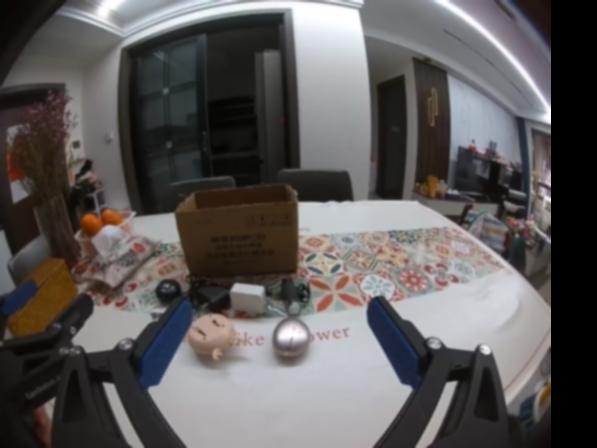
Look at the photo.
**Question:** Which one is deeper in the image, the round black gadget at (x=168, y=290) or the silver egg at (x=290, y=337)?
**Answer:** the round black gadget

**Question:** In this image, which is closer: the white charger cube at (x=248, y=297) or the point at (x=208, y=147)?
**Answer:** the white charger cube at (x=248, y=297)

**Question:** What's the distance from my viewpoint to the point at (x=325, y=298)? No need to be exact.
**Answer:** 360 mm

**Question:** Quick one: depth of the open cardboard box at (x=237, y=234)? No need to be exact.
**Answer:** 384 mm

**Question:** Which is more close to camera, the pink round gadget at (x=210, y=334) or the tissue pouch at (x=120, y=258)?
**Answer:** the pink round gadget

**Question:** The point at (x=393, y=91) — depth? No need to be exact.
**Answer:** 2382 mm

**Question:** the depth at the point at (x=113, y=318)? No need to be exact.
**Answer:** 299 mm

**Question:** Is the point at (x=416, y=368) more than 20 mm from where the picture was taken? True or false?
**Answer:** true

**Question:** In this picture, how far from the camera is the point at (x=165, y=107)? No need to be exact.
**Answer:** 1379 mm

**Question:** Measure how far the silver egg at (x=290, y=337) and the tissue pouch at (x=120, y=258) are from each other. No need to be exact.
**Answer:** 427 mm

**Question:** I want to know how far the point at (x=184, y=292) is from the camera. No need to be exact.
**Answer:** 384 mm

